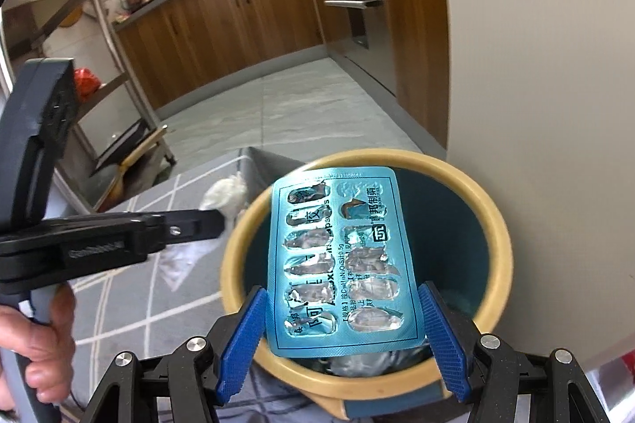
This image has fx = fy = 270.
object width the blue blister pack: 6.5 cm
distance camera to the blue blister pack: 11.1 cm
the white tissue at column 227, row 195 z distance from camera: 16.4 cm
